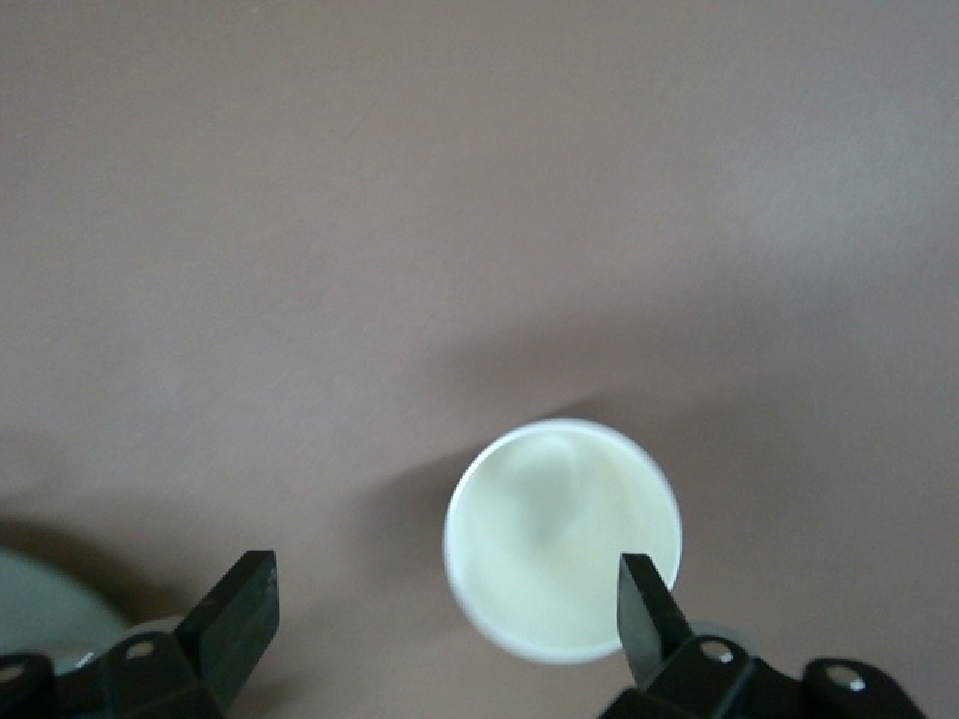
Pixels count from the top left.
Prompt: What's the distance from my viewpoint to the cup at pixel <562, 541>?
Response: From where the picture was taken, the cup at pixel <562, 541> is about 26.9 centimeters away.

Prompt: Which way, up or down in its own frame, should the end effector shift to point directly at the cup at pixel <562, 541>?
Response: In the gripper's own frame, the vertical direction toward the cup at pixel <562, 541> is down.

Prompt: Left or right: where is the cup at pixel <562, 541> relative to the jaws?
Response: To bring the tool in line with the cup at pixel <562, 541>, nudge it right.

